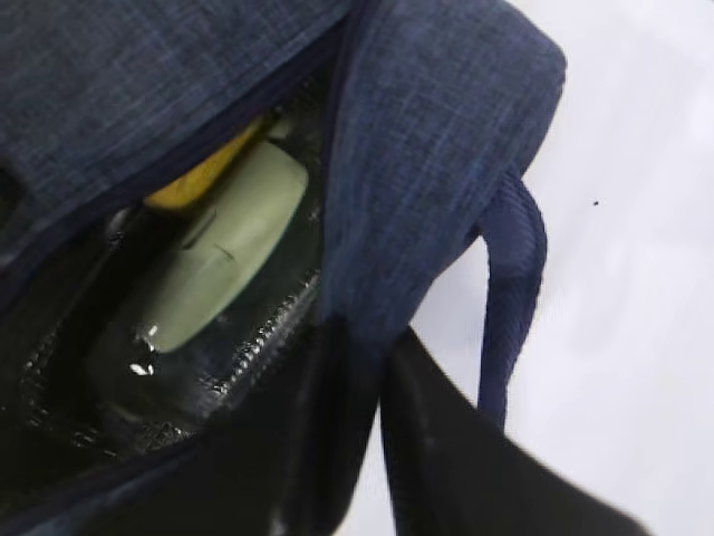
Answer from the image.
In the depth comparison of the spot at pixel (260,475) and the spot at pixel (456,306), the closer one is the spot at pixel (260,475).
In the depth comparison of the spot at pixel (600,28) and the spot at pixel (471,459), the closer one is the spot at pixel (471,459).
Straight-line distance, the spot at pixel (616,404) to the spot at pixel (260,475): 35.2 cm.
